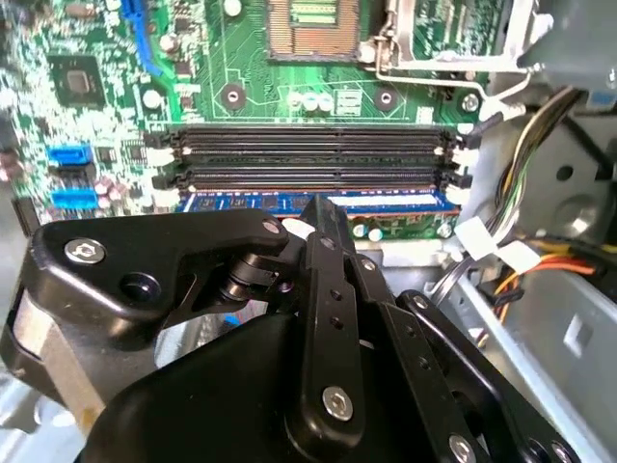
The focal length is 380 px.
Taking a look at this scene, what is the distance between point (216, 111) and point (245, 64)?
2.7 cm

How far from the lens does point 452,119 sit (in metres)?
0.196

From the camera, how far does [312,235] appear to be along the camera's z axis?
0.406 feet

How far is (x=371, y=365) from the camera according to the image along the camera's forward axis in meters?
0.088

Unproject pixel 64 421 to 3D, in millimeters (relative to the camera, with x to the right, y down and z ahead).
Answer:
(-90, 71, 140)

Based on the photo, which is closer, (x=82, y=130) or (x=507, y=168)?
(x=82, y=130)

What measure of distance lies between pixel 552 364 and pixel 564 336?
2.3 cm

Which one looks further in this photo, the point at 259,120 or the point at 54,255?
the point at 259,120

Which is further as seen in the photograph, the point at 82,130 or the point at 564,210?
the point at 564,210

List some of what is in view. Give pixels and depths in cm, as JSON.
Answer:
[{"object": "ram", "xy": [280, 203], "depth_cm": 18.7}]

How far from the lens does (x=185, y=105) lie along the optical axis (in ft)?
0.607

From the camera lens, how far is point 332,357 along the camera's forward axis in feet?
0.238

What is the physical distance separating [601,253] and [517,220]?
50mm

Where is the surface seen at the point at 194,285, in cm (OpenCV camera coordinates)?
(-2.8, 1.4, 9.6)

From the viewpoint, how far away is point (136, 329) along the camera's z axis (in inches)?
2.56

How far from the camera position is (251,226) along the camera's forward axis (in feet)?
0.349

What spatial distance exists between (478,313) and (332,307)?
13.4 cm

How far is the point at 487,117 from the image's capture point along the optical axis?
7.68 inches
